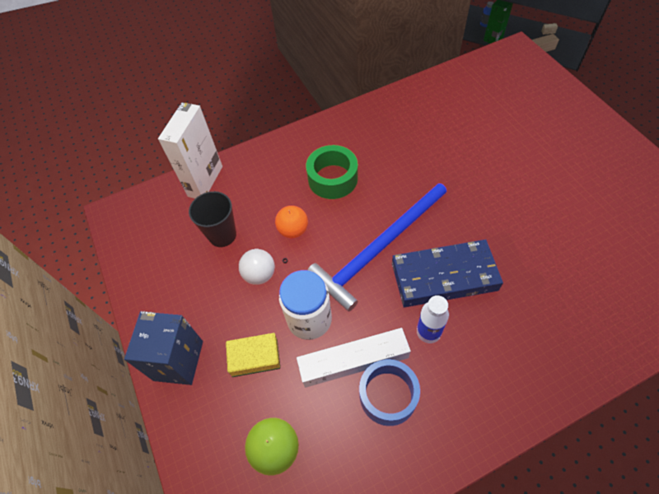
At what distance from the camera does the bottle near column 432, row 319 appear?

about 76.9 cm

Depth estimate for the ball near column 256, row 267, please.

about 87.2 cm

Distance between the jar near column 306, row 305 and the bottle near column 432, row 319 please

about 20.4 cm

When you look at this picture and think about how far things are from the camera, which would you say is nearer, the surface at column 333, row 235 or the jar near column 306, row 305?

the jar near column 306, row 305

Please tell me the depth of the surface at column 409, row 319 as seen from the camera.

about 87.1 cm

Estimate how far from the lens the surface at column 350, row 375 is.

about 82.4 cm

